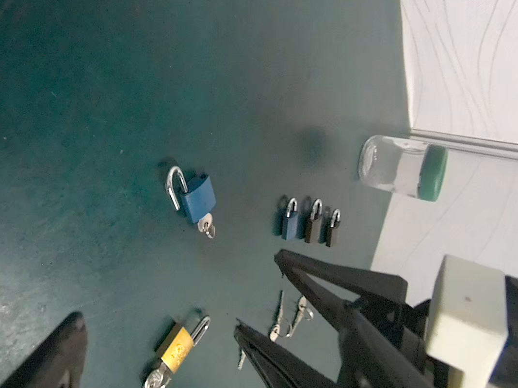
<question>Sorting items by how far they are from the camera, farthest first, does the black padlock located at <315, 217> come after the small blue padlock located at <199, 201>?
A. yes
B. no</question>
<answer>B</answer>
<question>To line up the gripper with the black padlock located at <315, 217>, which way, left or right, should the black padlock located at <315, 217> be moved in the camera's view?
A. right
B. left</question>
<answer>B</answer>
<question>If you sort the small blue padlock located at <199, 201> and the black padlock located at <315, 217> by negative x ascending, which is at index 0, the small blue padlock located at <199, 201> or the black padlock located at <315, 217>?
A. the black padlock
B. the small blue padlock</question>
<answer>A</answer>
